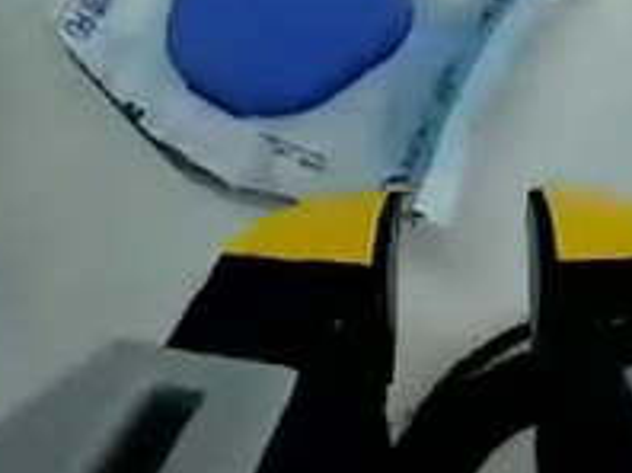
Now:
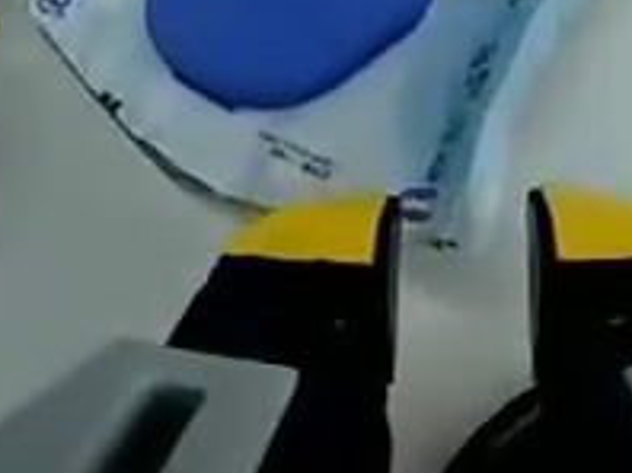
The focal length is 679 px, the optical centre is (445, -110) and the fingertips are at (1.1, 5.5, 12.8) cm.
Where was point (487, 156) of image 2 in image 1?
[448, 151]
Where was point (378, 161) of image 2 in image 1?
[362, 156]
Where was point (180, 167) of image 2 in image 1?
[195, 163]
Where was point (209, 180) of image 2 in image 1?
[220, 173]
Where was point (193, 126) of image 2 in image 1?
[206, 129]
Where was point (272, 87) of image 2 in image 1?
[274, 99]
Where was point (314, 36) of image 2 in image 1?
[309, 57]
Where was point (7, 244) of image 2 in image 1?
[32, 236]
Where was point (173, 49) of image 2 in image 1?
[190, 66]
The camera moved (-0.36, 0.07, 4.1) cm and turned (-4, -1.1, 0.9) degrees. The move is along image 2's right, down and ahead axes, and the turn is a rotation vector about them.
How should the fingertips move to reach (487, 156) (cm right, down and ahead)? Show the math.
Same point in image 1: (448, 151)
Lens distortion: noticeable, but triangulation still works here
Corrected for the turn = (448, 151) rotated by (4, 1.1, -0.9) degrees = (464, 98)
Disparity in y = 98 − 156 = -58 px
Pixels from centre = 98 − (-110) = 208 px
Depth = (focal length × move down − pixels from centre × move ahead) / disparity = (679 × 0.07 − 208 × 4.1) / (-58) = (47.53 − 852.8) / (-58) = -805.27 / (-58) = 13.9 cm
Right of the camera ≈ 0.9 cm
Down from the camera ≈ 5.8 cm
From the fingertips = (right, down, depth) − fingertips = (0.9, 5.8, 13.9) − (1.1, 5.5, 12.8) = (-0.2, 0.3, 1.1) cm
Would closing now pinch that exact spot? maybe
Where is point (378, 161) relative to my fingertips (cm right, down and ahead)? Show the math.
Same point in image 1: (362, 156)
Lens distortion: too large to triangulate
Depth by eye ≈ 15.5 cm
Right of the camera ≈ -1.6 cm
Down from the camera ≈ 6.6 cm
From the fingertips = (right, down, depth) − fingertips = (-1.6, 6.6, 15.5) − (1.1, 5.5, 12.8) = (-2.7, 1.1, 2.7) cm
Would closing now pinch that exact spot? no
